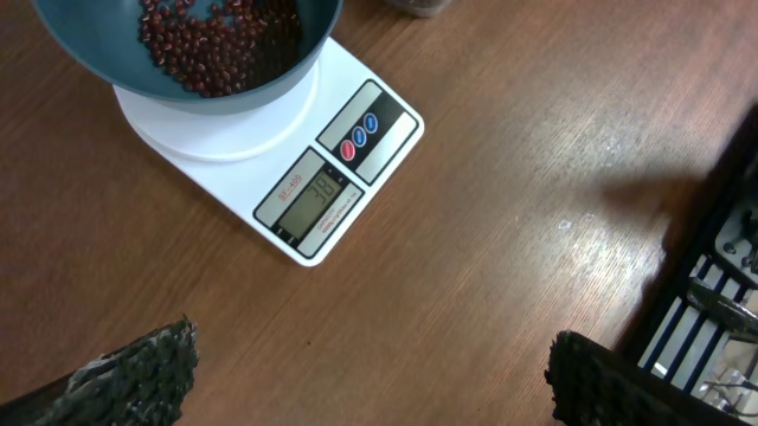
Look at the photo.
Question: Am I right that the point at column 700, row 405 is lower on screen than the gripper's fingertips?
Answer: yes

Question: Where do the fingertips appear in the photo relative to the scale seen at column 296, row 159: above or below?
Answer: below

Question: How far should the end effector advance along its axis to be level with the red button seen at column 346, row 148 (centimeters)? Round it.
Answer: 22 centimeters

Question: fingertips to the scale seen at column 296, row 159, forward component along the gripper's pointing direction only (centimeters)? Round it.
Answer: 21 centimeters

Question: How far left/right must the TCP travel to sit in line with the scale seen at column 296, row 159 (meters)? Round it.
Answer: left: 0.06 meters

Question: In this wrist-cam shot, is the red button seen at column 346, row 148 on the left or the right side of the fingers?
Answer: left

